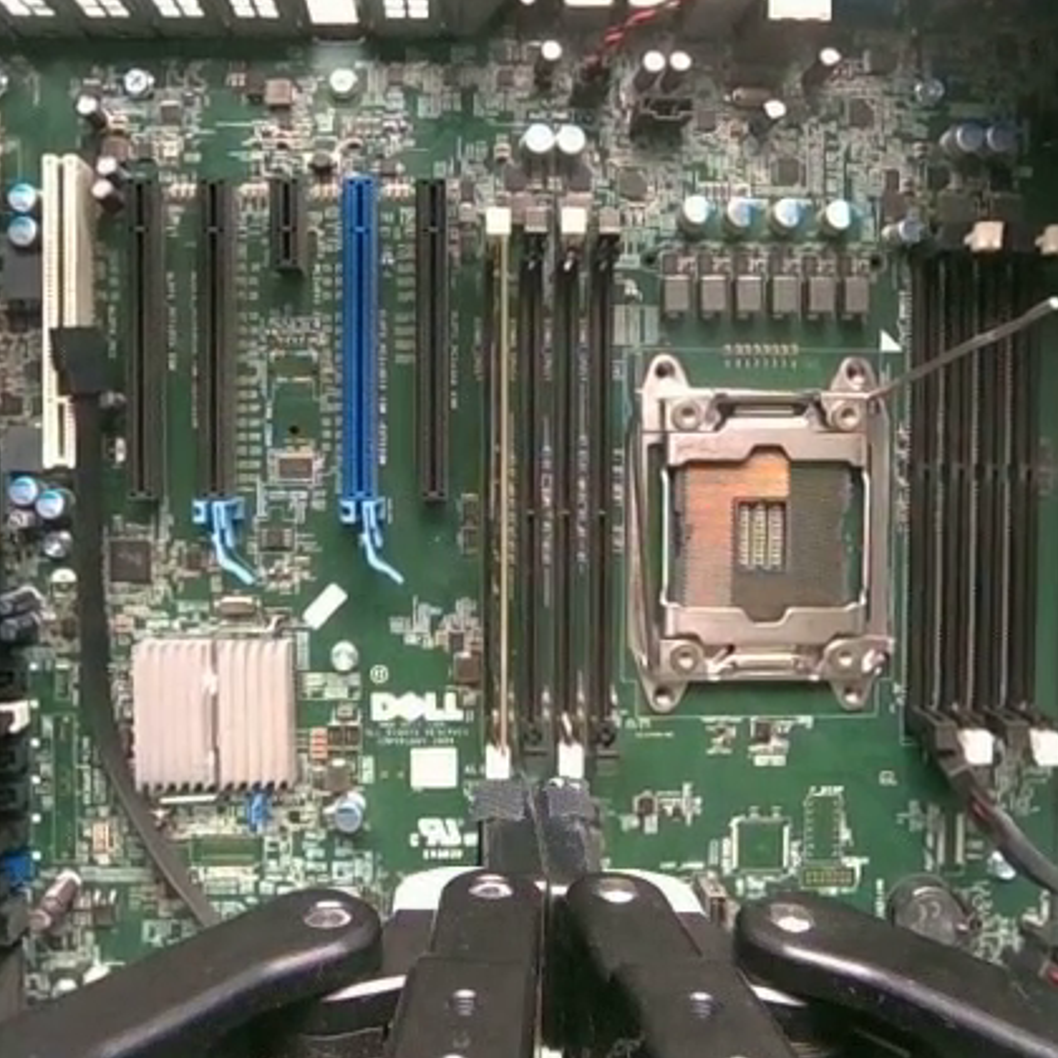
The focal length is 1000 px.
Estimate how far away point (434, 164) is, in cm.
28.8
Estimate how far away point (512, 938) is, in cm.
9.9
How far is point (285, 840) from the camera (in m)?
0.290
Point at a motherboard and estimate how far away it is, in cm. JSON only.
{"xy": [527, 464], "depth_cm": 28.8}
